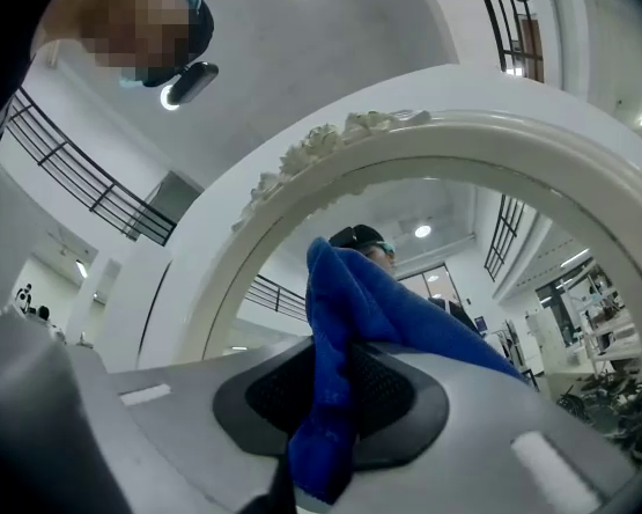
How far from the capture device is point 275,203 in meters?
0.249

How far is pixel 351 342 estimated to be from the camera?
9.7cm

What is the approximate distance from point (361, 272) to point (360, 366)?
0.054 meters

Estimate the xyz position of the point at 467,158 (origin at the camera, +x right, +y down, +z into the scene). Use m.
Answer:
(0.132, -0.089, 0.114)

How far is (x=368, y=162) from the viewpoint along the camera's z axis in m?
0.192

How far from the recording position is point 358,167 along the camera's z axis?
0.203m

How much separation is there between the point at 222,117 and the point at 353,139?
403.8cm

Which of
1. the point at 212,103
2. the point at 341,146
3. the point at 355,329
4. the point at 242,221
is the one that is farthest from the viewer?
the point at 212,103

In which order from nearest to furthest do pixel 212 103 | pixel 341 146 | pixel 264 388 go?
1. pixel 264 388
2. pixel 341 146
3. pixel 212 103

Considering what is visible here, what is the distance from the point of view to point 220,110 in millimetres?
2487

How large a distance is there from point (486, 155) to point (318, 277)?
17.1 centimetres

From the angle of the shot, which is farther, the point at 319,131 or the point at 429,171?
the point at 319,131

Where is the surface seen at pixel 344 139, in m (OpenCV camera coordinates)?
(0.027, -0.147, 0.192)

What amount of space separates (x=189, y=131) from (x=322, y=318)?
4.459 meters

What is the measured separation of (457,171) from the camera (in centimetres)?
13.1

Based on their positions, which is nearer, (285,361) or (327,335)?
(285,361)

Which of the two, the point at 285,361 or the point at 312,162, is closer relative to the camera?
the point at 285,361

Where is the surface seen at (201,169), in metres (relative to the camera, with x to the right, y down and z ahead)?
(-2.747, -1.948, 3.347)

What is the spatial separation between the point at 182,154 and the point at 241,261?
4.499m

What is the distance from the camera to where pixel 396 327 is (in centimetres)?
9.6

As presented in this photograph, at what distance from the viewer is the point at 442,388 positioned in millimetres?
44

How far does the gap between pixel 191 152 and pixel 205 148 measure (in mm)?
322

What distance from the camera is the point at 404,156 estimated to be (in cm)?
16.3
